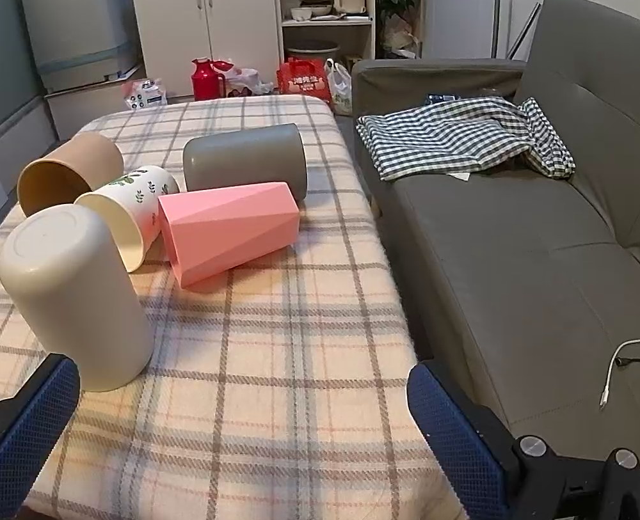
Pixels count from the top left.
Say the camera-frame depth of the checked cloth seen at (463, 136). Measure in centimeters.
Estimated at 86.8 centimeters.
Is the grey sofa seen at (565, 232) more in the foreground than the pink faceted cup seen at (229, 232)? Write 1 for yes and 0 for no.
0
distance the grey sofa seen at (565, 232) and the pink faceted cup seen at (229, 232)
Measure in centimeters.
Around 69.3 centimeters.
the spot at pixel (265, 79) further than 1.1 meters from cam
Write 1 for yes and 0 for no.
1
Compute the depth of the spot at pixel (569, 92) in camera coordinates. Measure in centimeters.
Approximately 79.4 centimeters.
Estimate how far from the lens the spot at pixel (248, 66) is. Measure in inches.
It's 69.6 inches away.
